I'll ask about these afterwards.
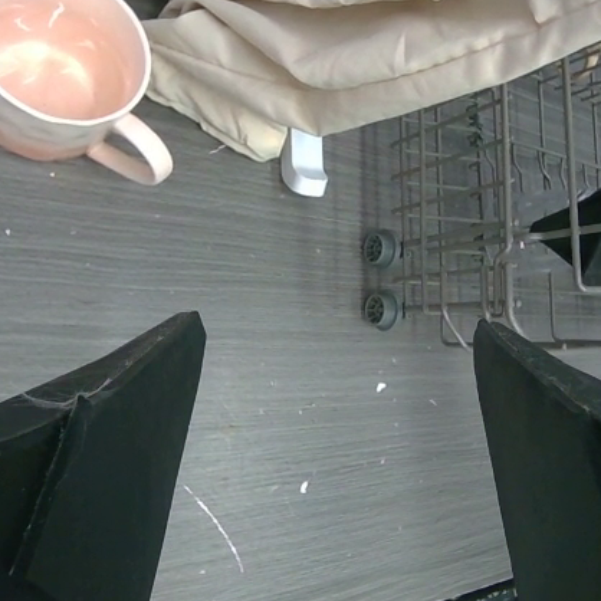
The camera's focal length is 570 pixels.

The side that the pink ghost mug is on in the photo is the left.
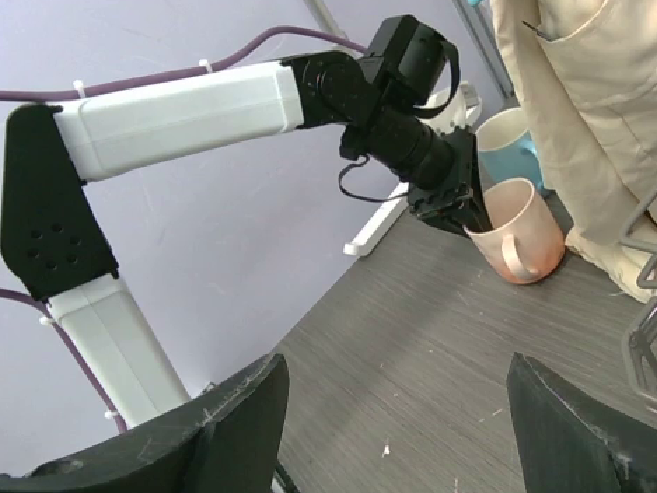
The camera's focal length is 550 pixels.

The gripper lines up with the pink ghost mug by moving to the right.
